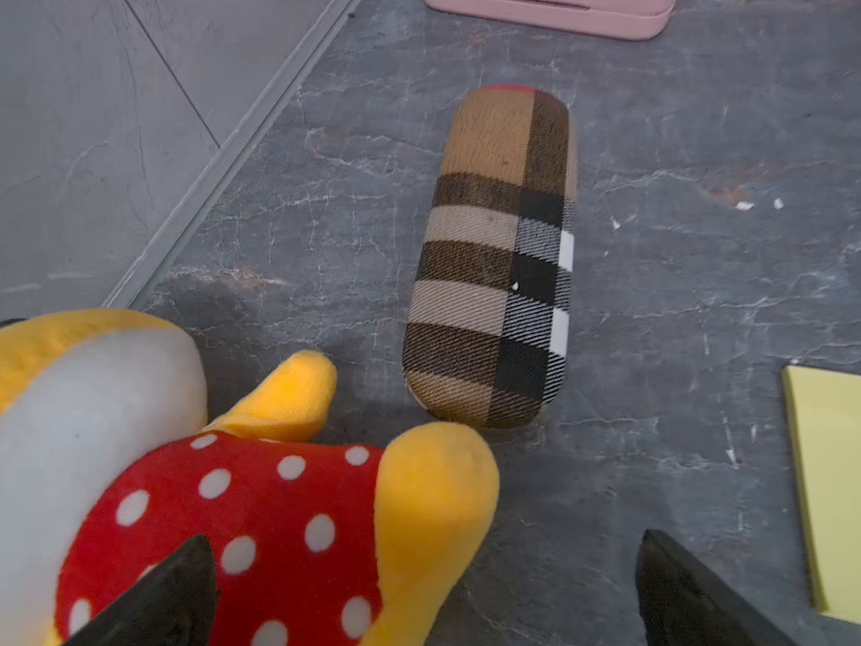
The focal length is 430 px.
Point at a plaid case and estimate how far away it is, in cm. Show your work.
Pixel: (496, 258)
Edges: (421, 248), (572, 265)
Size in pixels = √((572 - 421)² + (265 - 248)²) = 152 px
Actual size ≈ 5.8 cm
Distance = focal length · actual size / size in pixels = 430 · 5.8 / 152 = 16.4 cm
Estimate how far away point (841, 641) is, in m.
0.126
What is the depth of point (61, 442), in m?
0.110
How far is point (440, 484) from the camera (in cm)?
10.5
